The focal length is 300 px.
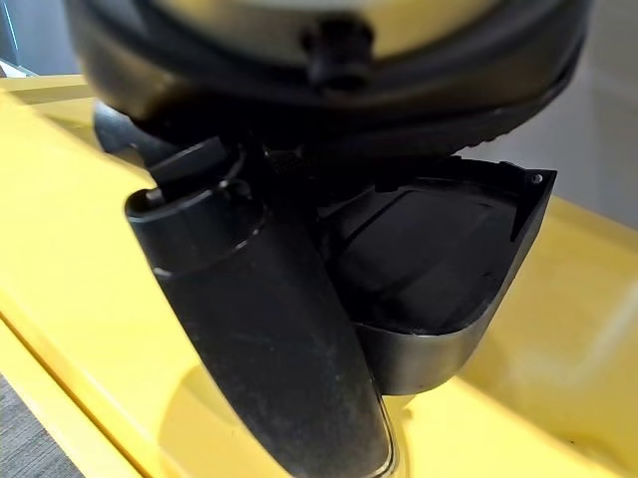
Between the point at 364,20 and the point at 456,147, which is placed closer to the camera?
the point at 364,20

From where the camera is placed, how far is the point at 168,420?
3.97 inches

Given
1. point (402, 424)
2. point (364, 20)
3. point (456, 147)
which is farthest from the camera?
point (402, 424)

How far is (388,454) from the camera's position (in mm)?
78

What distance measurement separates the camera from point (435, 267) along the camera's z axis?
0.11 metres

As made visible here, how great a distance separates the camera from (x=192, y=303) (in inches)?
1.92

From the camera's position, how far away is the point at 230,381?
55 mm

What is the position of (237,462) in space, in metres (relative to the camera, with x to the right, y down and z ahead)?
(-0.026, 0.069, 0.097)

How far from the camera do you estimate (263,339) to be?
2.08 inches

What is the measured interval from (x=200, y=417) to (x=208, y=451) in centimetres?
1.1

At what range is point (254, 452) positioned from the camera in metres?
0.10

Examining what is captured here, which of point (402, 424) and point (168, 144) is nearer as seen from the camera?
point (168, 144)

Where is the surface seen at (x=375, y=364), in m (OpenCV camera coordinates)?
(0.015, 0.031, 0.081)

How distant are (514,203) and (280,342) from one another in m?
0.16

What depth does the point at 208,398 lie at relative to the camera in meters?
0.11

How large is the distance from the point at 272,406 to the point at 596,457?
157mm

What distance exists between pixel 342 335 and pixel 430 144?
0.04 m

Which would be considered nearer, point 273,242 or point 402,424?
point 273,242

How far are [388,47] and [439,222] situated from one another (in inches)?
4.38

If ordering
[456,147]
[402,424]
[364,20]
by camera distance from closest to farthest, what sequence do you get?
[364,20] → [456,147] → [402,424]

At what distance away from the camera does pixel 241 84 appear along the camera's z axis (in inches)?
1.91

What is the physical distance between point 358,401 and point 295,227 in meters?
0.04

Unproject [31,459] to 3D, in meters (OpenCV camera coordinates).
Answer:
(-0.543, 0.395, 0.547)
